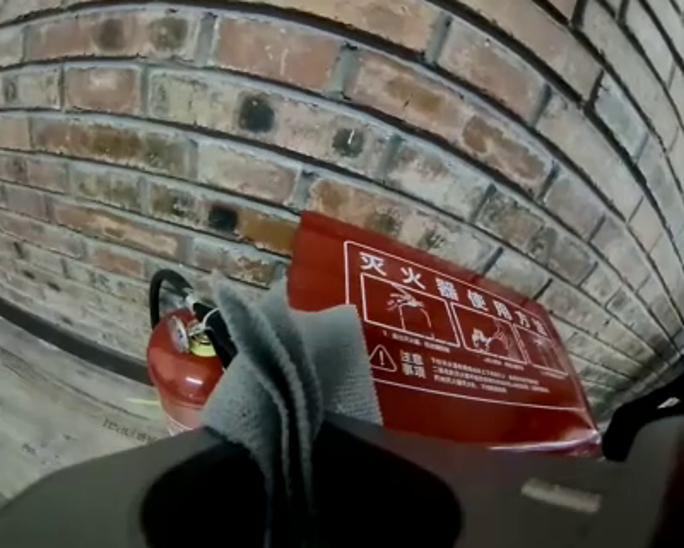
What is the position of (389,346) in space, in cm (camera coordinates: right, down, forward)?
(3.1, 4.6, 16.4)

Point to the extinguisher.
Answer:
(178,363)

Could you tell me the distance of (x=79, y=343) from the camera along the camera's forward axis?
39.3cm

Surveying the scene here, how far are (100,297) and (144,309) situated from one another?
0.096 metres

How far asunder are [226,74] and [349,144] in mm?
128

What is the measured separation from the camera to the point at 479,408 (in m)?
0.160

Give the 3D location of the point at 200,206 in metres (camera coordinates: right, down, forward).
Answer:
(-0.153, -0.078, 0.253)

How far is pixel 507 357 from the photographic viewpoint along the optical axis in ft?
0.694

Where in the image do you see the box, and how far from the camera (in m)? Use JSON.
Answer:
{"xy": [455, 338], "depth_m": 0.199}

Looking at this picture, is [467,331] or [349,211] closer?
[467,331]

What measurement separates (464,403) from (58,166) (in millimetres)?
483

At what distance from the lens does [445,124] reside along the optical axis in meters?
0.225

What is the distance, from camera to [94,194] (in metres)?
0.222

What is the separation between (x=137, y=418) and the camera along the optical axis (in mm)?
425

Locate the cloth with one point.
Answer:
(284,367)

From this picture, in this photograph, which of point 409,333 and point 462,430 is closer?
point 462,430

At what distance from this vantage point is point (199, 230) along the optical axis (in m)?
0.271

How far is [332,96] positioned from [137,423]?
0.713m

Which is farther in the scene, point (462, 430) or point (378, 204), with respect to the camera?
point (378, 204)

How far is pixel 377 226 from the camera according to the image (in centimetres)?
28.6
